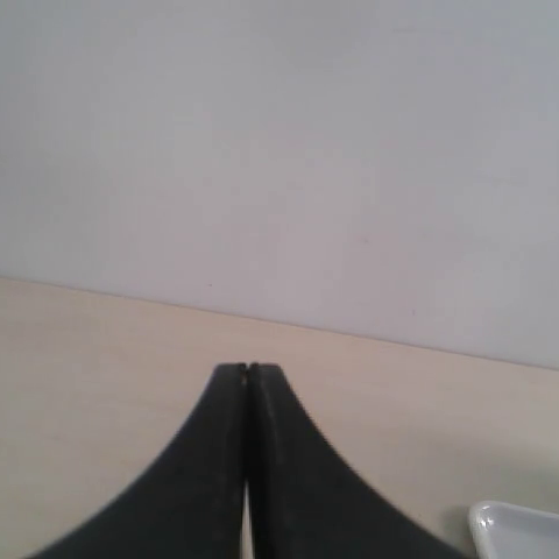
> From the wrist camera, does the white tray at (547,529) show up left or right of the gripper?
right
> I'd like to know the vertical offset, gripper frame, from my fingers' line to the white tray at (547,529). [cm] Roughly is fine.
down 28 cm
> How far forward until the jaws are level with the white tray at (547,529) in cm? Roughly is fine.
about 24 cm
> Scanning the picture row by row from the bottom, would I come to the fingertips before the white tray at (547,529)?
no
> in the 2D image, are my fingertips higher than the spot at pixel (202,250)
no
